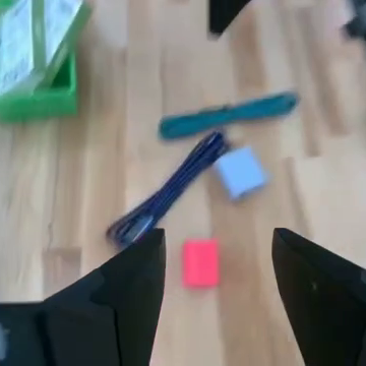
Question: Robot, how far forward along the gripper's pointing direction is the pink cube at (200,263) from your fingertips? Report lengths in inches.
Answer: Something like 6.2 in.

